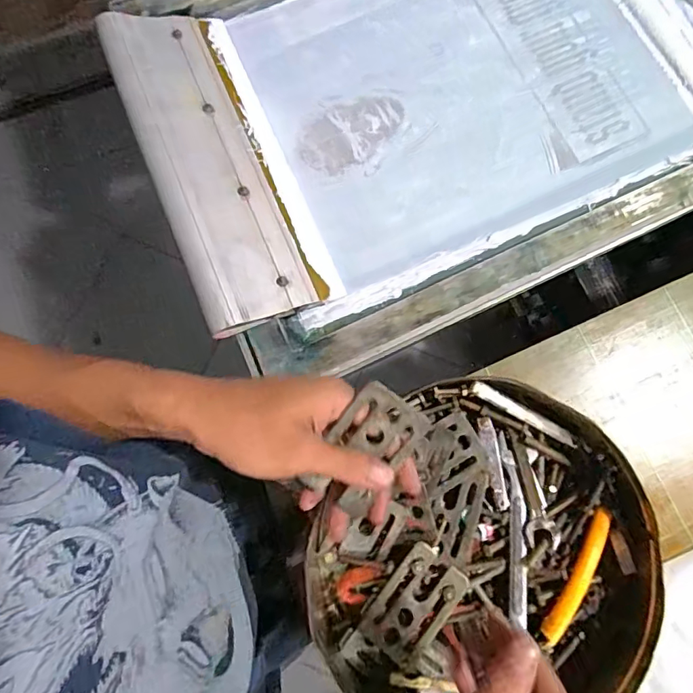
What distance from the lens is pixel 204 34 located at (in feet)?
1.743

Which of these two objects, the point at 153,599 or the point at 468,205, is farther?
the point at 468,205

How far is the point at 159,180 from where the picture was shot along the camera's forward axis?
46.9cm

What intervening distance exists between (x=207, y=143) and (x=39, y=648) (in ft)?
1.329

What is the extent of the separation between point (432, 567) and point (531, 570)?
0.079m

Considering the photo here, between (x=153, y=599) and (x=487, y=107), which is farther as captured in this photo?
(x=487, y=107)

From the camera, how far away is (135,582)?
31.1 cm

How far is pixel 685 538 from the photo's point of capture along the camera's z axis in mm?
434

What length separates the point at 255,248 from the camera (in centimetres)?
47.1

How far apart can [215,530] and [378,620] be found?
0.141 m

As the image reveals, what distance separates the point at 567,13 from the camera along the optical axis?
1.628 feet

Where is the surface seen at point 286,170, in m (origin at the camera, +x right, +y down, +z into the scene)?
(-0.060, -0.185, 0.517)

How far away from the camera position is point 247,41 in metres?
0.549

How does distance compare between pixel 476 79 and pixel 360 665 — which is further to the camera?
pixel 476 79

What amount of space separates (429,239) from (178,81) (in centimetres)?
29.2

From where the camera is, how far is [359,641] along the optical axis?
422 mm

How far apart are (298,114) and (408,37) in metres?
0.153

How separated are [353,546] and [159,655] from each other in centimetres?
16.3

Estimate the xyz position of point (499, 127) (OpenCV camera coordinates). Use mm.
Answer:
(164, -234, 495)

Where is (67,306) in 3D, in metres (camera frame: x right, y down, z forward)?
(-0.243, -0.040, 0.482)

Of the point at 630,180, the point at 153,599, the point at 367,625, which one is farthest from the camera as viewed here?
the point at 630,180

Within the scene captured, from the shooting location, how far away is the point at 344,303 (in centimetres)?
49.0

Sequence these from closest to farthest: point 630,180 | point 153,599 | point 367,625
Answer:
point 153,599 < point 367,625 < point 630,180
